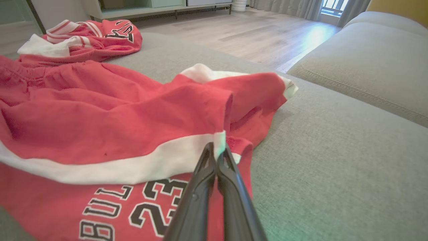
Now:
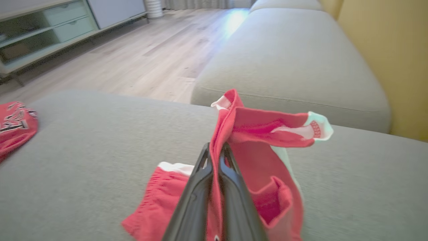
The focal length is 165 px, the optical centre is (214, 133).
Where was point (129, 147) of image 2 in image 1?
hidden
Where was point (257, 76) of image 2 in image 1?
[381, 77]
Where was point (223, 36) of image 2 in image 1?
[304, 44]
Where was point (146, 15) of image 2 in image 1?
[230, 6]
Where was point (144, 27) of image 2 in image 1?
[225, 16]
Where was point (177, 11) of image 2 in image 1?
[259, 11]
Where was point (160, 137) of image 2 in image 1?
hidden
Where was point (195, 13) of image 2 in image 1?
[278, 16]
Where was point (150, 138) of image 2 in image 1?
hidden
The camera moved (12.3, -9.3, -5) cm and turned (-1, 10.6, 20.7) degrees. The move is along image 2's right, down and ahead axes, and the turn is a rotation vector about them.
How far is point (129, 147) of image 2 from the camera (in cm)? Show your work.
In image 1: hidden, so can't triangulate
Estimated depth ≈ 27.8 cm
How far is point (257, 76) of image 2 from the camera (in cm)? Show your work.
In image 1: (381, 77)
Lens distortion: too large to triangulate
Estimated depth ≈ 47.6 cm
